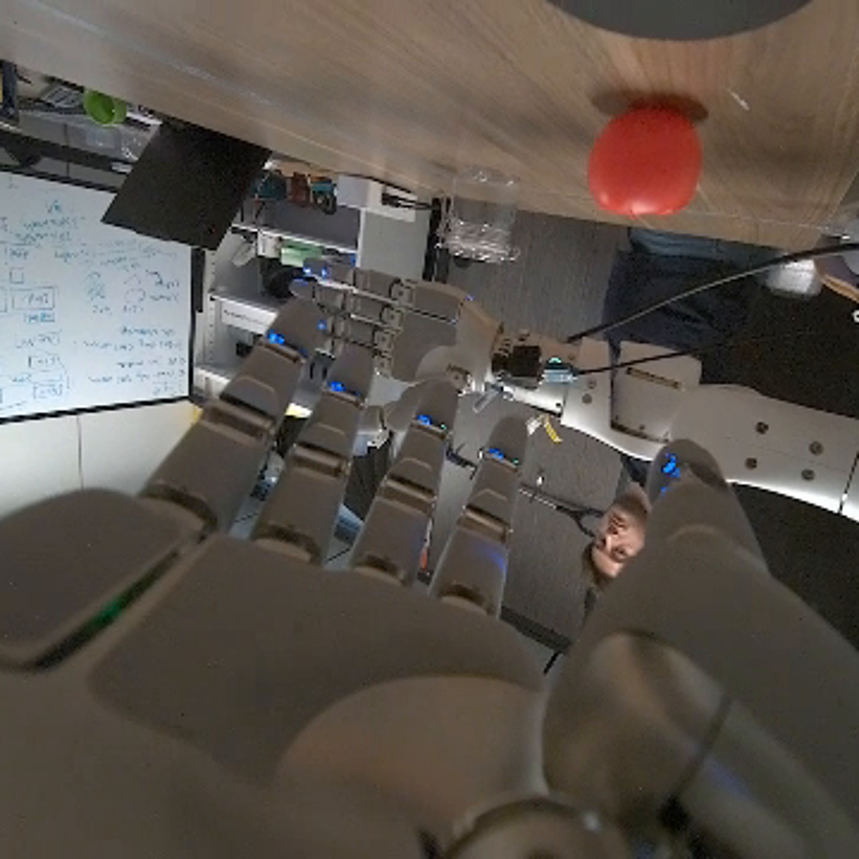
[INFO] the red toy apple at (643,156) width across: 61 millimetres.
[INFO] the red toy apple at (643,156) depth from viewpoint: 282 millimetres.
